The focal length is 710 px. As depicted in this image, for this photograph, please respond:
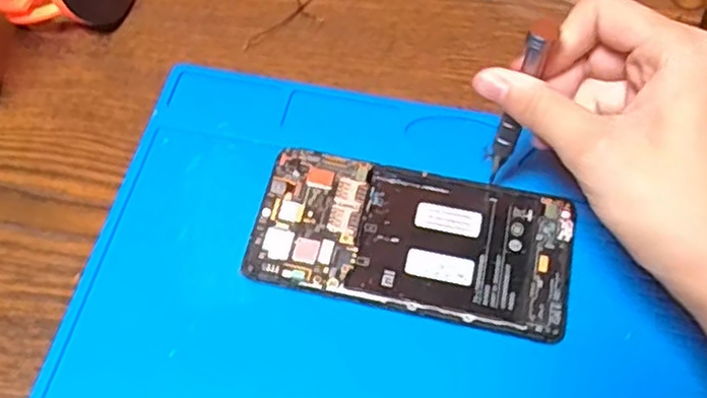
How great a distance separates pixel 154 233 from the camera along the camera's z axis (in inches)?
13.77

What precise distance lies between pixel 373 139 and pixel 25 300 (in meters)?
0.19

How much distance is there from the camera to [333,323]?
0.32 meters

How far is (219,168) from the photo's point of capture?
0.37 meters

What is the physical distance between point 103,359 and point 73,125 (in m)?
0.14

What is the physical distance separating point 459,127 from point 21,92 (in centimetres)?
24.2

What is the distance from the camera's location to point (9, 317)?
0.33 meters

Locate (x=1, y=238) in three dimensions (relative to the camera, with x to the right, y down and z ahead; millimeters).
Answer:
(-175, 19, 353)

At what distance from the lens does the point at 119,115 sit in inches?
15.22

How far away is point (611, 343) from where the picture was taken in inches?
12.51

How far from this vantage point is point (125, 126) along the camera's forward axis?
384 mm

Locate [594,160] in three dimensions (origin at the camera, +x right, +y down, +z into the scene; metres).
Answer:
(0.085, -0.013, 0.251)

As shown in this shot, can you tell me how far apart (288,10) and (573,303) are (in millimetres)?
230

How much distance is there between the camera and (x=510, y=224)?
342 millimetres

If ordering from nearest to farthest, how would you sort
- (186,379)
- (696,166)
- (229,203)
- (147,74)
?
(696,166), (186,379), (229,203), (147,74)

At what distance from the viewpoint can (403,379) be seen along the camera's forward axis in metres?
0.31

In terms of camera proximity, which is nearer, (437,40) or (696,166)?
(696,166)

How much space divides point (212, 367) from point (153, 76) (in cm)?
17.0

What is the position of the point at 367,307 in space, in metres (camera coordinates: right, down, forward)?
(0.006, 0.049, 0.323)

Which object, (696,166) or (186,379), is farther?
(186,379)

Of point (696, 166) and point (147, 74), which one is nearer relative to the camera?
point (696, 166)

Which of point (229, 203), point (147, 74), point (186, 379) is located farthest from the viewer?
point (147, 74)

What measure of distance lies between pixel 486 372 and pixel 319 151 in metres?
0.13
